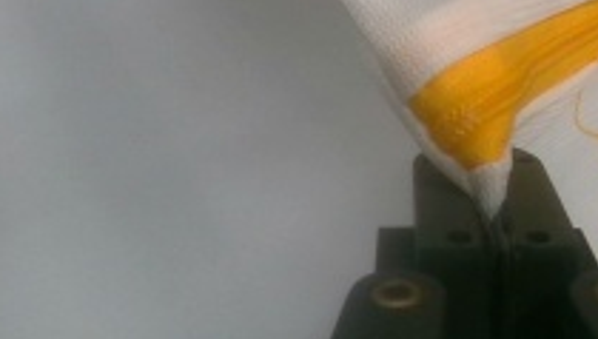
- I'd like the distance from the camera to the surface at (152, 266).
[A] 26 cm [B] 16 cm
- [B]
- Could you figure out which of the surface at (223, 29) and the surface at (437, 172) is farther away?
[A] the surface at (437, 172) [B] the surface at (223, 29)
- [B]
- Estimate the distance between the camera and the surface at (109, 226).
[A] 15 cm [B] 11 cm
- [A]
- The surface at (283, 311) is how far from the camera?
[A] 34 cm [B] 16 cm
- [B]
- How far away does the surface at (109, 220) sit from the point where this was shot?
[A] 15 cm [B] 2 cm [C] 4 cm [D] 7 cm
- [A]
- From the surface at (109, 220), how far is the surface at (283, 311)?
[A] 5 cm [B] 3 cm
- [A]
- In this picture, how far from the camera is the surface at (197, 172)?
[A] 16 cm [B] 31 cm [C] 57 cm [D] 9 cm
- [A]
